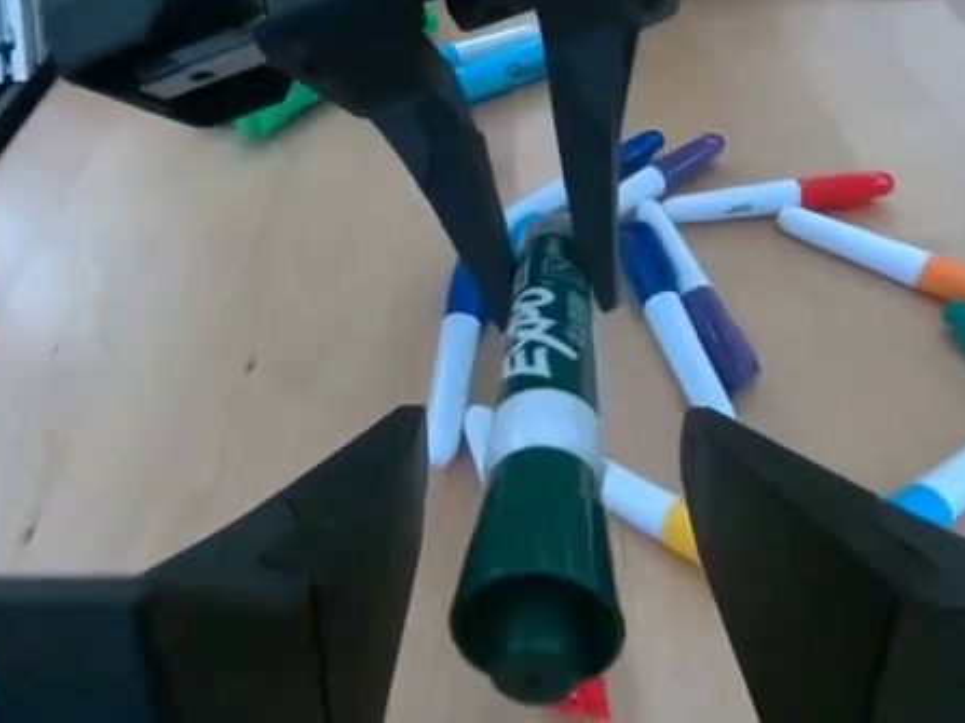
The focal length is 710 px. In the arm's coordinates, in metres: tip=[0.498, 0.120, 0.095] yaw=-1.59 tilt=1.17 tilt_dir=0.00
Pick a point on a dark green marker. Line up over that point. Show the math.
Dark green marker: pixel (536, 607)
Spot straight below the gripper: (555, 452)
Error right in the picture ≈ -0.005 m
Error up in the picture ≈ -0.034 m
Picture right, in the arm's axes = (cos(yaw), sin(yaw)) = (cos(-1.59), sin(-1.59)) = (-0.019, -1.000)
Picture up, in the arm's axes = (-sin(yaw), cos(yaw)) = (1.000, -0.019)
Move = error right * picture right + error up * picture up = -0.005 * (-0.019, -1.000) + (-0.034) * (1.000, -0.019) = (-0.034, 0.006) m
Goal = tip + move = (0.498, 0.120) + (-0.034, 0.006) = (0.464, 0.126) m
Distance to move = sqrt((-0.034)^2 + 0.006^2) = 0.035 m
Lined up to begin with (within 0.02 m)? 0.035 >= 0.02, so no
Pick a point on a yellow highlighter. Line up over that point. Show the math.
Yellow highlighter: pixel (650, 508)
Spot straight below the gripper: (555, 452)
Error right in the picture ≈ 0.028 m
Error up in the picture ≈ 0.033 m (as if seen from straight overhead; perspective puts the point's pixel below the landing spot)
Picture right, in the arm's axes = (cos(yaw), sin(yaw)) = (cos(-1.59), sin(-1.59)) = (-0.019, -1.000)
Picture up, in the arm's axes = (-sin(yaw), cos(yaw)) = (1.000, -0.019)
Move = error right * picture right + error up * picture up = 0.028 * (-0.019, -1.000) + 0.033 * (1.000, -0.019) = (0.032, -0.029) m
Goal = tip + move = (0.498, 0.120) + (0.032, -0.029) = (0.530, 0.091) m
Distance to move = sqrt(0.032^2 + (-0.029)^2) = 0.043 m
Lined up to begin with (within 0.02 m)? 0.043 >= 0.02, so no
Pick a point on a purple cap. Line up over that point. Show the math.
Purple cap: pixel (689, 158)
Spot straight below the gripper: (555, 452)
Error right in the picture ≈ 0.066 m
Error up in the picture ≈ 0.180 m
Picture right, in the arm's axes = (cos(yaw), sin(yaw)) = (cos(-1.59), sin(-1.59)) = (-0.019, -1.000)
Picture up, in the arm's axes = (-sin(yaw), cos(yaw)) = (1.000, -0.019)
Move = error right * picture right + error up * picture up = 0.066 * (-0.019, -1.000) + 0.180 * (1.000, -0.019) = (0.179, -0.069) m
Goal = tip + move = (0.498, 0.120) + (0.179, -0.069) = (0.677, 0.051) m
Distance to move = sqrt(0.179^2 + (-0.069)^2) = 0.192 m
Lined up to begin with (within 0.02 m)? 0.192 >= 0.02, so no
